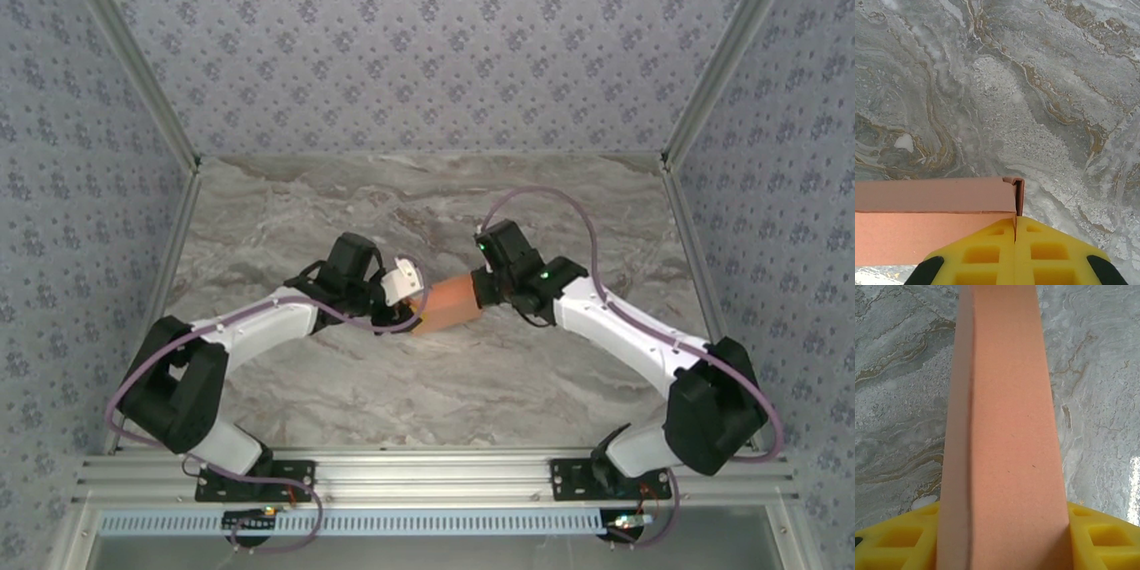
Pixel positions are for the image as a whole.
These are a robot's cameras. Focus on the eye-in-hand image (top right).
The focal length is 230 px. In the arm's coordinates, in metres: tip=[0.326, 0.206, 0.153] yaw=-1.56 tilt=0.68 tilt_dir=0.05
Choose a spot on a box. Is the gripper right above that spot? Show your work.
Box: pixel (911, 220)
Spot straight below the gripper: (1018, 212)
Error right in the image ≈ -0.045 m
Error up in the image ≈ 0.003 m
Image right, in the arm's axes = (cos(yaw), sin(yaw)) = (cos(-1.56), sin(-1.56)) = (0.011, -1.000)
Image up, in the arm's axes = (-sin(yaw), cos(yaw)) = (1.000, 0.011)
Move = error right · image right + error up · image up = -0.045 · (0.011, -1.000) + 0.003 · (1.000, 0.011) = (0.003, 0.045) m
Goal = tip + move = (0.326, 0.206) + (0.003, 0.045) = (0.329, 0.251) m
Length of the move = √(0.003² + 0.045²) = 0.045 m
Lined up (within 0.02 m)? 0.045 ≥ 0.02, so no
